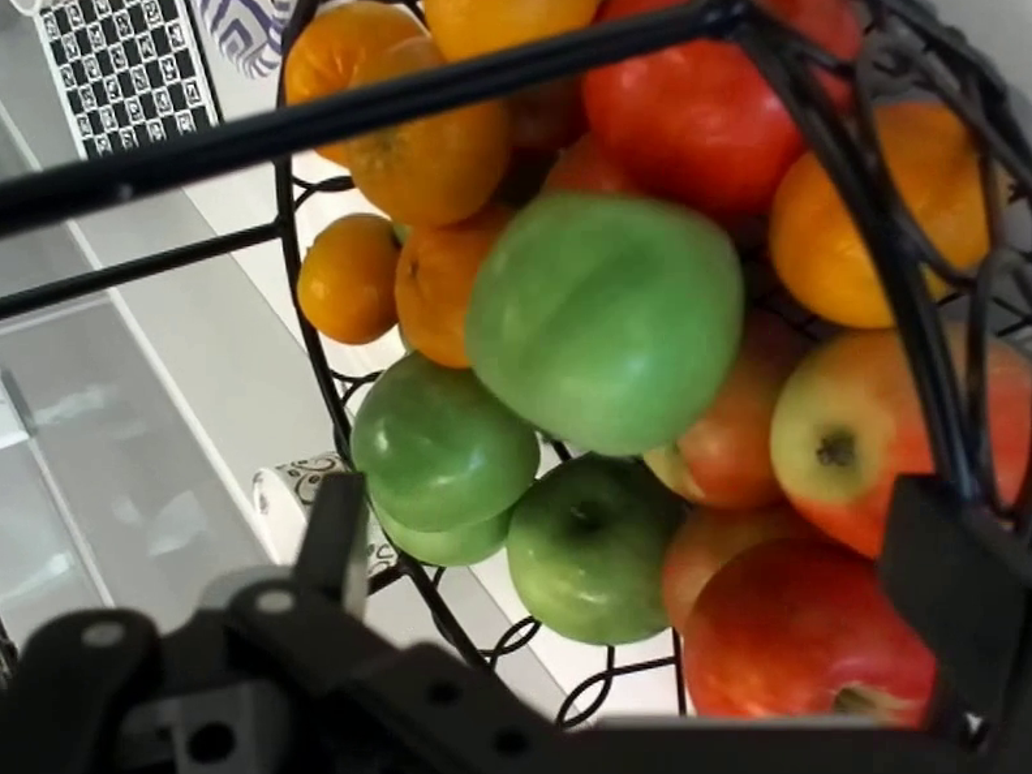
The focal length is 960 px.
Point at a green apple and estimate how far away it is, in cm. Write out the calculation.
Location: (606, 299)
Edge pixels: (481, 269), (730, 365)
Apparent size = sqrt((730 - 481)**2 + (365 - 269)**2) = 267 px
True size ~ 6.9 cm
Depth = focal length * true size / apparent size = 960 * 6.9 / 267 = 24.8 cm
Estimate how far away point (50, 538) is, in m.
0.682
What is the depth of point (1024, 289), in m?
0.196
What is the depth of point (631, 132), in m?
0.255
